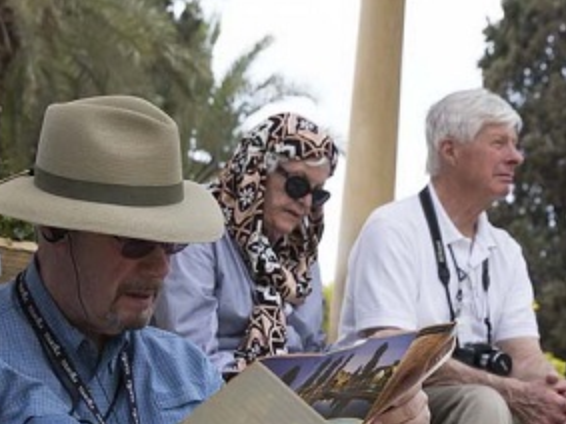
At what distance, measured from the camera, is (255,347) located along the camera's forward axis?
505 centimetres

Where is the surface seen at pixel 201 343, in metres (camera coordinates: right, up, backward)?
(-0.24, -0.38, -4.93)

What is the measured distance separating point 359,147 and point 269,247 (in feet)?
28.7

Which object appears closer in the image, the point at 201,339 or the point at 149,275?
the point at 149,275

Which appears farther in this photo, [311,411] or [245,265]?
[245,265]

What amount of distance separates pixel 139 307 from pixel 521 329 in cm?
305

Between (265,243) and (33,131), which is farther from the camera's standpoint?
(33,131)

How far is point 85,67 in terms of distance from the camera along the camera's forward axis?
22.4 m

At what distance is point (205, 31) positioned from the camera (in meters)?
27.5

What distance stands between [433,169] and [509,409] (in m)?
0.95

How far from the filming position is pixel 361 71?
14.1 meters

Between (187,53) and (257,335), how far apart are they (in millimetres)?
18250

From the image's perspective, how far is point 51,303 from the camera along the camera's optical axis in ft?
9.96

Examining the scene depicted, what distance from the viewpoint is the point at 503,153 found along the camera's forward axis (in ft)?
18.9

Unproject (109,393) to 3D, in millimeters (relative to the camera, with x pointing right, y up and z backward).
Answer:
(-320, -333, -3106)

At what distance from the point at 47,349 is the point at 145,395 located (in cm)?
23

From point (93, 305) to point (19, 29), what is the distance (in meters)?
19.0

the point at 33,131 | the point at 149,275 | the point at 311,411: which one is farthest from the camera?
the point at 33,131

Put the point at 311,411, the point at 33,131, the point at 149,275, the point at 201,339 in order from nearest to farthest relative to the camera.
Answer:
the point at 311,411, the point at 149,275, the point at 201,339, the point at 33,131

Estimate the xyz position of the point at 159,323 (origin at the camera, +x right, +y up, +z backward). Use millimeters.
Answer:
(-366, -328, -4986)

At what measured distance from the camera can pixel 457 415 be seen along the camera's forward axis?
5088 millimetres

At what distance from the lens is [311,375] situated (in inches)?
105

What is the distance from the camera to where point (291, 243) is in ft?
17.2
